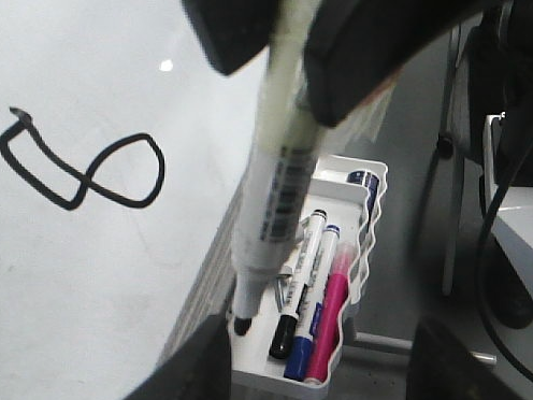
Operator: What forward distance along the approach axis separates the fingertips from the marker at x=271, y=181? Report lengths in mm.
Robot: 10
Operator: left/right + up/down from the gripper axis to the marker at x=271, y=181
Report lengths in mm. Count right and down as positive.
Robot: [-10, -36]
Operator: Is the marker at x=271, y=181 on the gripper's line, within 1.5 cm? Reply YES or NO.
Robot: NO
